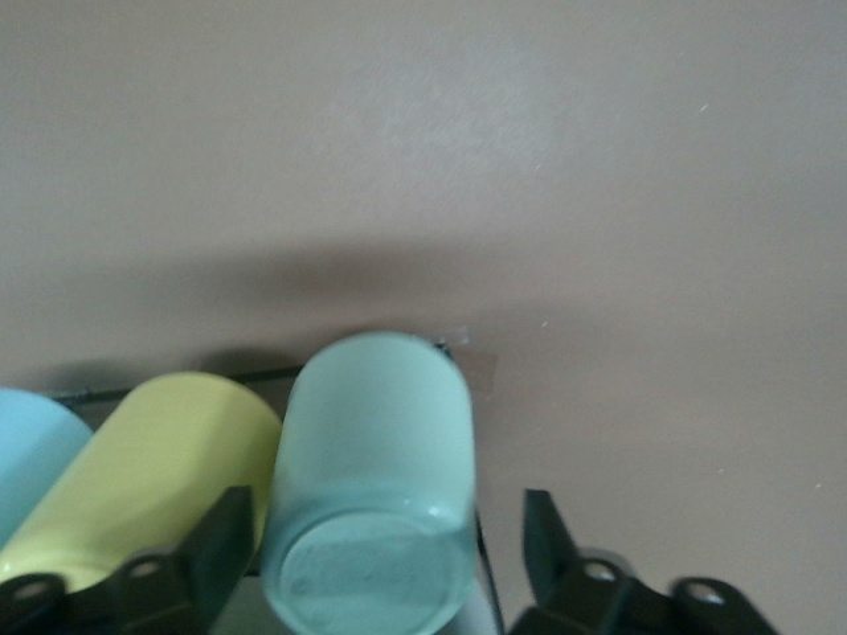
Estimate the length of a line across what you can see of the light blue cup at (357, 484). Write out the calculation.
Physical span ≈ 5.9 cm
Edges: (274, 484), (474, 484)
Apparent span = 474 − 274 = 200 px
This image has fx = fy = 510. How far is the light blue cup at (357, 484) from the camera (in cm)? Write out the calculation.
Depth = focal length × physical span ÷ apparent span = 510 × 5.9 ÷ 200 = 15.0 cm
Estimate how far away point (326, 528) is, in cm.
13.4
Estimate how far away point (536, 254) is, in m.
0.28
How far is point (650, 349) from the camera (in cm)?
29.4
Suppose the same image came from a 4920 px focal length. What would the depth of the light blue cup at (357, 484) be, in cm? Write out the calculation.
Depth = focal length × physical span ÷ apparent span = 4920 × 5.9 ÷ 200 = 145.1 cm
